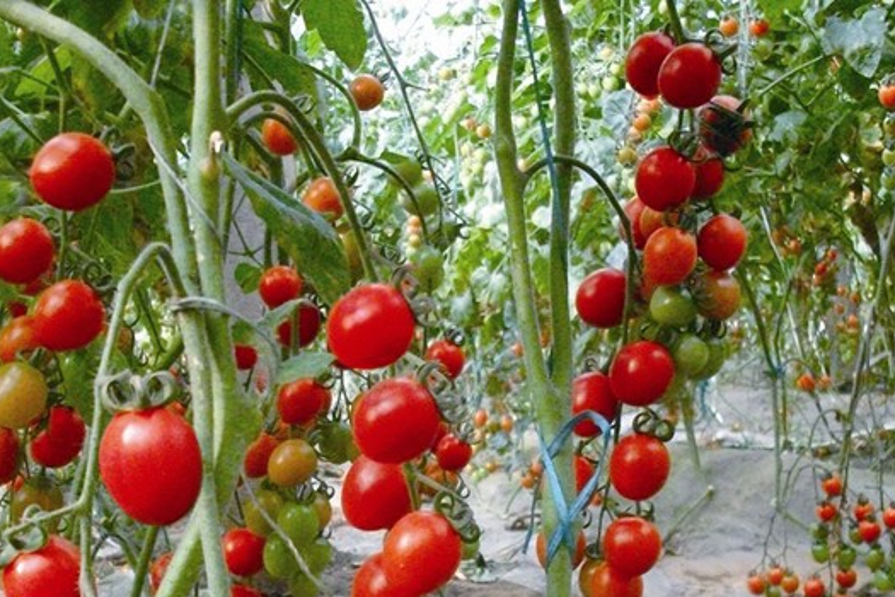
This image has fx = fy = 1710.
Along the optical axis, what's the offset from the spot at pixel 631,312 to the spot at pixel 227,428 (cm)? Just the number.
-22.2
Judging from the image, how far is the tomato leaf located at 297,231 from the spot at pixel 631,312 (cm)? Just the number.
15.5
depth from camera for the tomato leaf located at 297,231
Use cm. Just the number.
65.9
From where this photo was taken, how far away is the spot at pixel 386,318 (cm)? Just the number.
56.4
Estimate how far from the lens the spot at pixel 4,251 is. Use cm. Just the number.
62.1
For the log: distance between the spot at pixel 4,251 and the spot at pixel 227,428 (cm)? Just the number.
16.3
